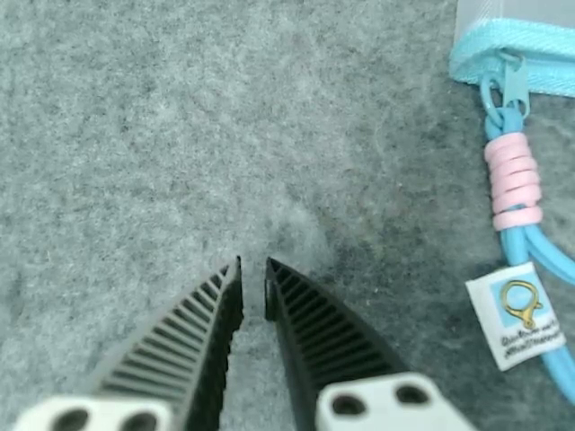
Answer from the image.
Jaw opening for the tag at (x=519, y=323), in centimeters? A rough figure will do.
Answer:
2
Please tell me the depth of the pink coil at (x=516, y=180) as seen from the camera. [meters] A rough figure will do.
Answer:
0.13
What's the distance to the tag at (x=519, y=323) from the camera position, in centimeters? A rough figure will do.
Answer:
13
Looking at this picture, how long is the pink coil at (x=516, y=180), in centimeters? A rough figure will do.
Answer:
3
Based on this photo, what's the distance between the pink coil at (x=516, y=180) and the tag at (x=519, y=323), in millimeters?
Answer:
45
